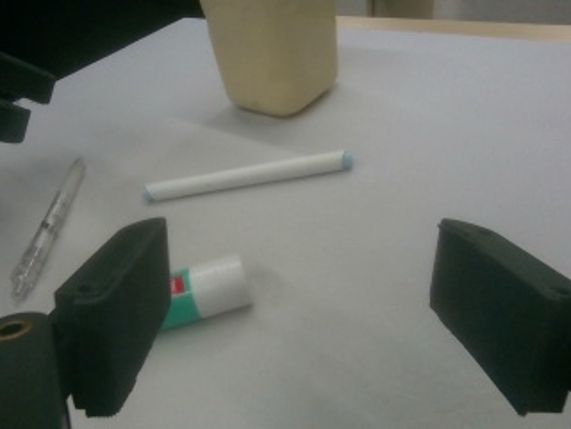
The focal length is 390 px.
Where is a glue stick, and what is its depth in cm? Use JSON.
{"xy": [206, 288], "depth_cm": 18.0}
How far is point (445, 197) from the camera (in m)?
0.225
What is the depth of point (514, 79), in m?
0.307
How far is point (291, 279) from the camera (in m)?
0.203
